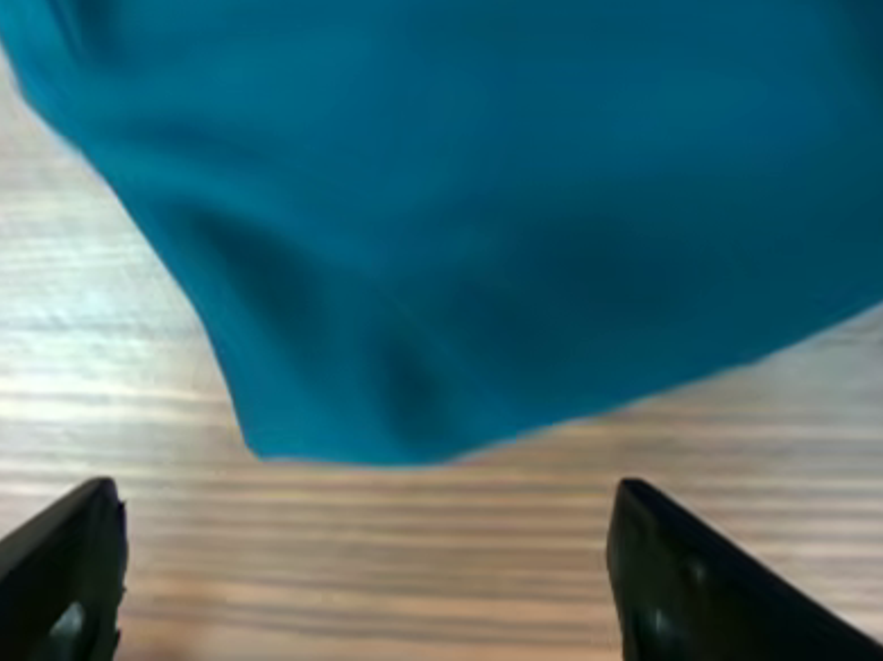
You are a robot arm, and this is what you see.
How far in the gripper's pointing direction does the blue garment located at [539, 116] lie beyond the fingertips?
Options: 43 mm | 77 mm
77 mm
Give the vertical distance between the gripper's pointing direction and the blue garment in the hand-mounted camera view.
Options: 31 mm up | 31 mm down
31 mm up
How far is the blue garment displaced sideways from the gripper fingers?
Options: 35 mm to the right | 35 mm to the left
35 mm to the right
